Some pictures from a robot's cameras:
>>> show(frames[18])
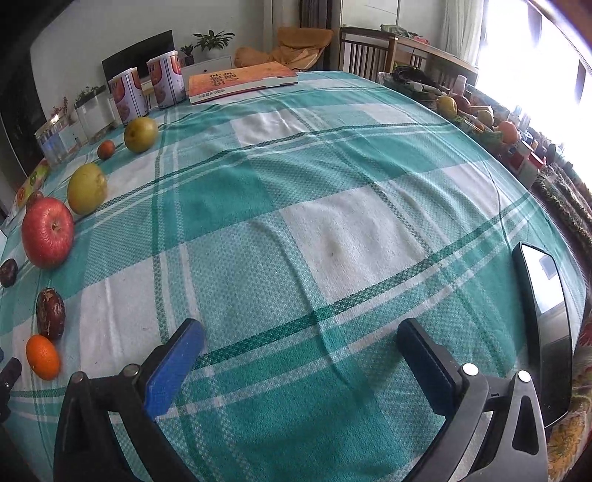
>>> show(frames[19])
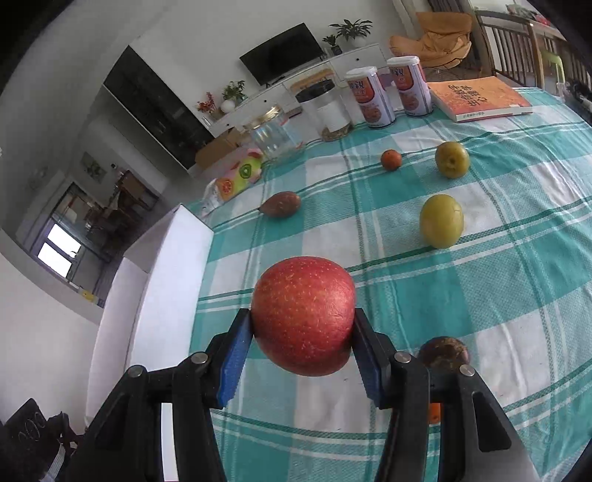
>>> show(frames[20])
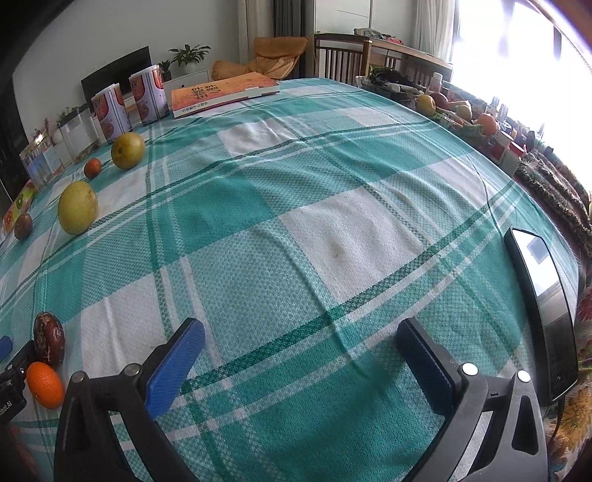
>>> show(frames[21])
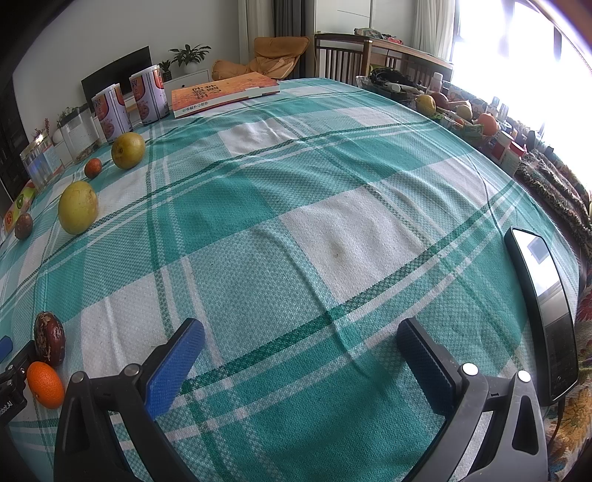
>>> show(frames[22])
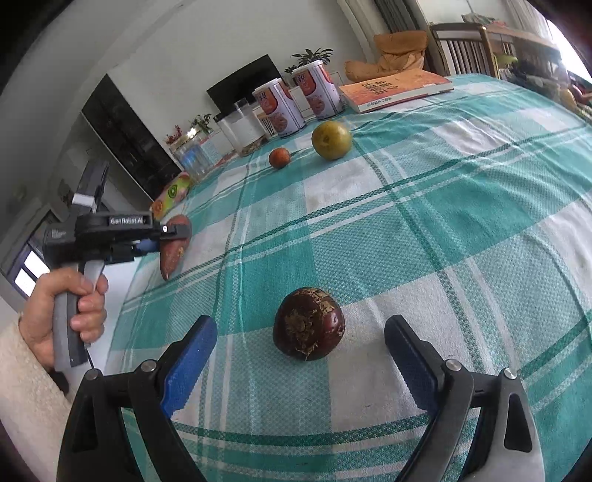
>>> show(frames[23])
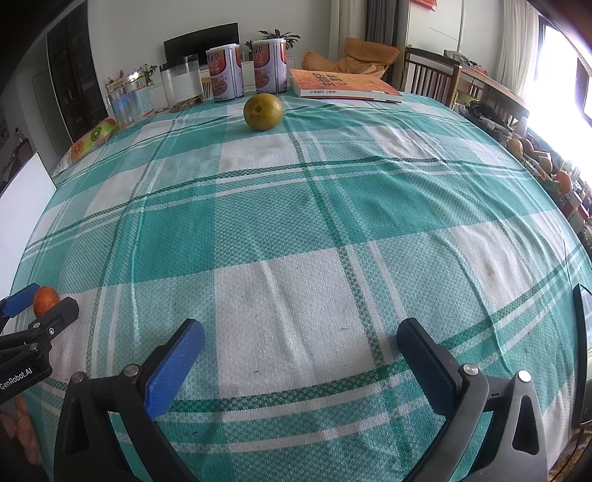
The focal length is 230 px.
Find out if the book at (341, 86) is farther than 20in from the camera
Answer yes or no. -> No.
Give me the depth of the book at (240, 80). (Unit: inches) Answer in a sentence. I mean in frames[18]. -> I'd say 12.5in.
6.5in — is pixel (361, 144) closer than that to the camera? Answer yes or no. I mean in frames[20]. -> No.
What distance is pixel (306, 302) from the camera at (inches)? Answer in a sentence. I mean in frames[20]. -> The camera is 4.7in from pixel (306, 302).
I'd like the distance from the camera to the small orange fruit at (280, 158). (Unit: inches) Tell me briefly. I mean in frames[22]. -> Depth: 12.0in.
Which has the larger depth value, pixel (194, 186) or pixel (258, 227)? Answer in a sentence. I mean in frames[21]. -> It would be pixel (194, 186).
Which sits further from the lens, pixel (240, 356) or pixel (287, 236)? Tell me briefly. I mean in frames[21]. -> Probably pixel (287, 236).
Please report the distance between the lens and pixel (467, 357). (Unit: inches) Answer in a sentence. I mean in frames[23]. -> It's 3.7in away.
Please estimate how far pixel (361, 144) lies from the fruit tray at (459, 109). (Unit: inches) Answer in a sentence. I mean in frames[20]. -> My estimate is 20.2in.
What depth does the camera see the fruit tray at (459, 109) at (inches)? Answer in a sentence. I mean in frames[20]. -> I'd estimate 16.6in.
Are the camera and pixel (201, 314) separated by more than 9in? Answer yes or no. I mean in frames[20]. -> No.
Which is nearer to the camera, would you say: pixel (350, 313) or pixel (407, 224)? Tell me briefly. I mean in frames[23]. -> Pixel (350, 313).
